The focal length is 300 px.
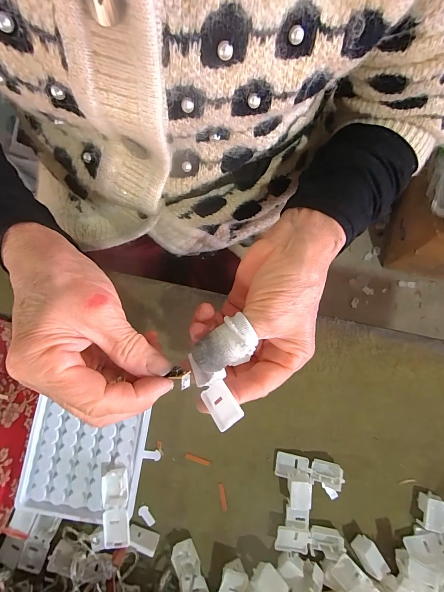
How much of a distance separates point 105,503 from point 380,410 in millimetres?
247

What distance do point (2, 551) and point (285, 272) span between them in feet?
1.066

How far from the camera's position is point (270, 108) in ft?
0.620

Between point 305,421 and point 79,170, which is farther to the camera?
point 305,421

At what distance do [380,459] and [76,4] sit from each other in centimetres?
37.3

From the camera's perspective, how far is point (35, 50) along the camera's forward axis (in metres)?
0.156

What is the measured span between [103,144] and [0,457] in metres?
0.268

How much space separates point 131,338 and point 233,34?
6.61 inches

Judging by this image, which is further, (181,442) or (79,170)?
(181,442)

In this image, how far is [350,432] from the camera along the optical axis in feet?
0.898

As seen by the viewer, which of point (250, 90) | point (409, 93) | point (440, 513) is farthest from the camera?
point (440, 513)

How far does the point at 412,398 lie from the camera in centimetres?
27.7

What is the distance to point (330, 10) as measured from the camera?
150 mm

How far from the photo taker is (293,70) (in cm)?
16.9

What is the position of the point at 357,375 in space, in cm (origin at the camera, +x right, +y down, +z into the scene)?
(12.6, 7.4, 28.1)

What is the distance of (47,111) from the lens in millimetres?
192

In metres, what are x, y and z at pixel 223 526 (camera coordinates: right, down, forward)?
(0.001, 0.199, 0.262)

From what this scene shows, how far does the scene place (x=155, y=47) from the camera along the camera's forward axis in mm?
140

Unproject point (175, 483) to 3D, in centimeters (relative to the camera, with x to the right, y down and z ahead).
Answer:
(-4.1, 16.6, 26.7)

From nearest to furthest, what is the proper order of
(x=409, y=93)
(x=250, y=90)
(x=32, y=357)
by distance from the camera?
1. (x=32, y=357)
2. (x=250, y=90)
3. (x=409, y=93)

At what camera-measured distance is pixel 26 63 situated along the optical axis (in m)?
0.163

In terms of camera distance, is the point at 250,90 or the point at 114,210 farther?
the point at 114,210

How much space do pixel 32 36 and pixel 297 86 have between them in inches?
5.56
